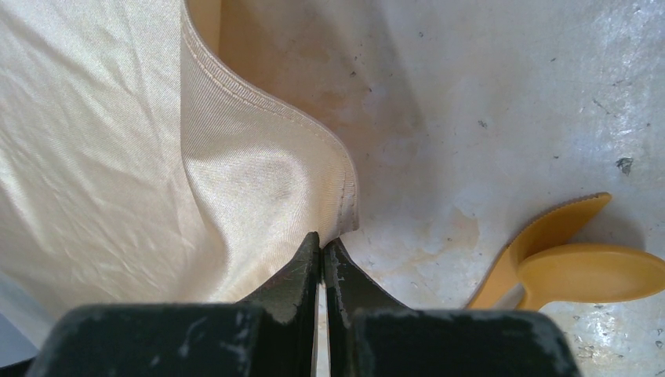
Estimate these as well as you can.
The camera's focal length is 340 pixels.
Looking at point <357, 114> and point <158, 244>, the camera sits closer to point <357, 114>.
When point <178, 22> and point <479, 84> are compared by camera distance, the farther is point <178, 22>.
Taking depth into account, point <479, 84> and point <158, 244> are 23 cm apart.
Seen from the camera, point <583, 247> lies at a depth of 11 cm.
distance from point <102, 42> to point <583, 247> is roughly 22 cm
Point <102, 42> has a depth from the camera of 16 cm.
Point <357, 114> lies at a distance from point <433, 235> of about 6 cm.
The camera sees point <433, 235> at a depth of 15 cm.
